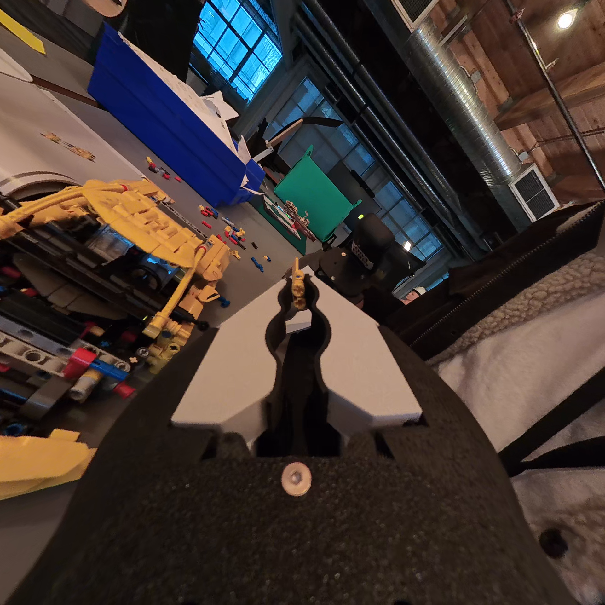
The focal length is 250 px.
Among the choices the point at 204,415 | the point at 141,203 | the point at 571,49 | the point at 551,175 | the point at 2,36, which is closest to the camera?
the point at 204,415

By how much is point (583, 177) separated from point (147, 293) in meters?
4.979

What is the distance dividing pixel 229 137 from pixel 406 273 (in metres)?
1.032

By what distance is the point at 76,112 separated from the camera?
34.8 centimetres

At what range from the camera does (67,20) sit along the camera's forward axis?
3.040m

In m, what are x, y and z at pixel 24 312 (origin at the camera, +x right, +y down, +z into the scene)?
(-0.124, 0.004, 0.113)

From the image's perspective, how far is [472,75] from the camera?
3201mm

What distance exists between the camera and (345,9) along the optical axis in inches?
160.49

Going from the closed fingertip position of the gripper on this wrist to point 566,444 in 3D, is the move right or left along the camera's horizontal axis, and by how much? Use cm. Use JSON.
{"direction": "right", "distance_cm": 18.5}

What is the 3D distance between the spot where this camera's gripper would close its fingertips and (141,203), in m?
0.126

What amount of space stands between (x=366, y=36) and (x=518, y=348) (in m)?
5.973

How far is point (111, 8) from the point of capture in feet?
1.013

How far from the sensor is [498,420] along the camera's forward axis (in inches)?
8.31

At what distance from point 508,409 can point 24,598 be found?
27.8 centimetres

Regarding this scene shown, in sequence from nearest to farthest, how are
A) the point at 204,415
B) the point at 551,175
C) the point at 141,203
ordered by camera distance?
the point at 204,415 < the point at 141,203 < the point at 551,175

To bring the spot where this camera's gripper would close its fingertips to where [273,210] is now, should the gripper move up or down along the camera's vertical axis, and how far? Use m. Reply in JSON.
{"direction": "up", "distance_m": 0.339}

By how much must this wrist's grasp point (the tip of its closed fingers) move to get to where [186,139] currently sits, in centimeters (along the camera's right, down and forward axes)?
(-20.3, -26.9, 28.9)

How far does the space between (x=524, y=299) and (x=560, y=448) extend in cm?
13.6

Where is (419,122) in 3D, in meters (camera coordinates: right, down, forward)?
(2.148, -3.299, 4.659)

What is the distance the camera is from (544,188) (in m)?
3.113

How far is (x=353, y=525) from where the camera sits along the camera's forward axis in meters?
0.044

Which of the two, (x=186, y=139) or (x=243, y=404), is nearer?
(x=243, y=404)

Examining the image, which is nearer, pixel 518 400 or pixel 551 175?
pixel 518 400

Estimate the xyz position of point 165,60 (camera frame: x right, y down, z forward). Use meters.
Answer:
(-0.591, -1.048, 1.099)

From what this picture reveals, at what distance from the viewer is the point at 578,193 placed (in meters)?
3.182

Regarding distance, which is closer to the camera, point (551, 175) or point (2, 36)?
point (2, 36)

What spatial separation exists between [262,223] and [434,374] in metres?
0.703
